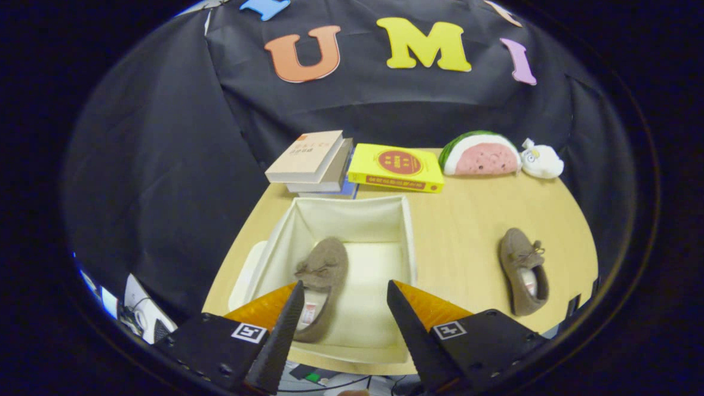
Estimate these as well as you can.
Query: From the camera's viewpoint, is pixel <231, 98> closer in than pixel <263, 205>?
a. Yes b. No
Result: b
Query: How far does pixel <338, 195> lie from the point of view of this shot?
a. 24.5 cm b. 52.1 cm
Result: b
Query: Need depth of pixel <485, 203> from the camera.
a. 13.4 cm b. 80.4 cm c. 44.3 cm d. 24.4 cm
Result: c
Query: What's the camera's distance to pixel <373, 160>?
a. 21.8 cm b. 34.8 cm c. 55.4 cm
Result: c
Query: From pixel <388, 91>, how far is pixel <338, 195>?
a. 53.3 cm b. 30.0 cm
Result: a
Query: which is deeper pixel <326, 324> or pixel <388, 91>
a. pixel <326, 324> b. pixel <388, 91>
Result: b
